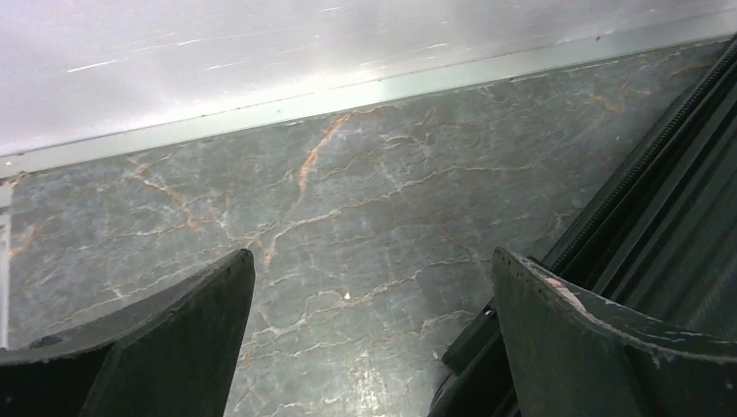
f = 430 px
Prompt: Distance, the spot at pixel (662,213) to the spot at pixel (664,102), in mm?
Response: 90 mm

Prompt: Is the spot at pixel (130,388) nearer to the point the photo was taken from than the spot at pixel (496,47)?
Response: yes

Prompt: For my depth test, please say which of the spot at pixel (664,102) and the spot at pixel (187,312) is the farther object.
Response: the spot at pixel (664,102)

Prompt: What is the distance between the spot at pixel (187,312) and the spot at pixel (496,47), measured point to point, in mm?
Response: 323 mm

